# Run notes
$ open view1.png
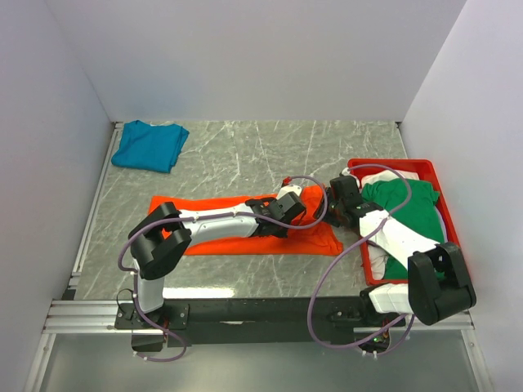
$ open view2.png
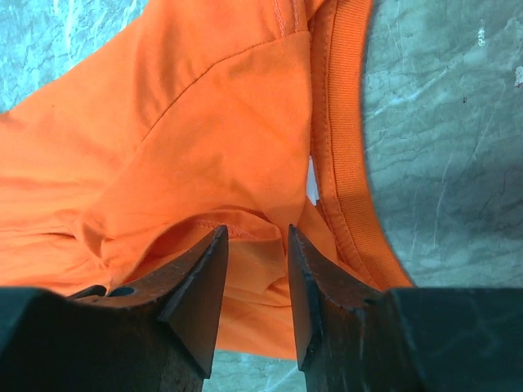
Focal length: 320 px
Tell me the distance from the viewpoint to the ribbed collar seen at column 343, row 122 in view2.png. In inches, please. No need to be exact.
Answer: 6
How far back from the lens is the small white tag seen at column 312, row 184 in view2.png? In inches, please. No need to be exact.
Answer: 7
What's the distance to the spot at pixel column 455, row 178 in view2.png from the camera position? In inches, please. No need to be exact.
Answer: 6
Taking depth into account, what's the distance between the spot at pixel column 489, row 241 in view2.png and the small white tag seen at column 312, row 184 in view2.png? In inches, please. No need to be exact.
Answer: 4
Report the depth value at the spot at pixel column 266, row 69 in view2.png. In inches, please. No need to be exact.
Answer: 6
